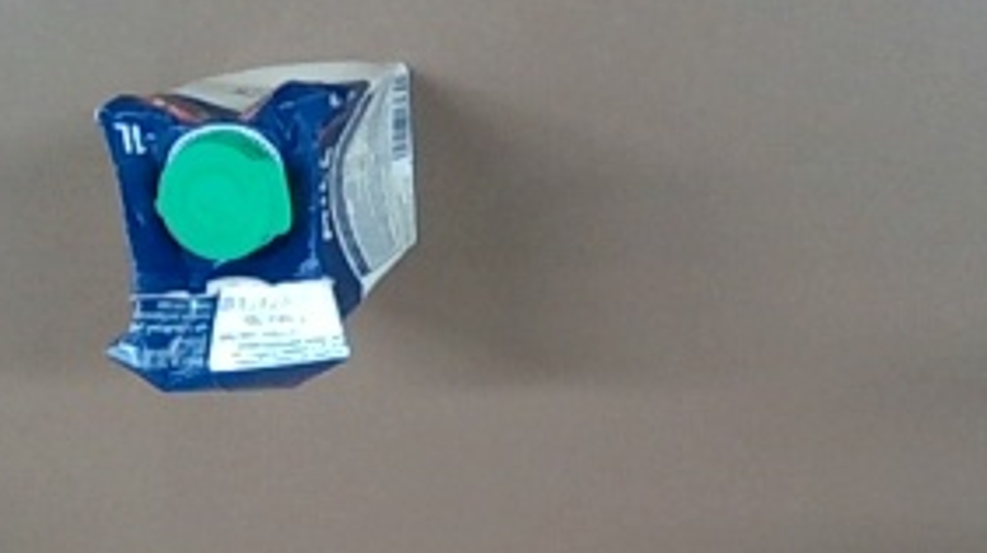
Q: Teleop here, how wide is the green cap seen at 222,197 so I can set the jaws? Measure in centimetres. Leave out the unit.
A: 3.4
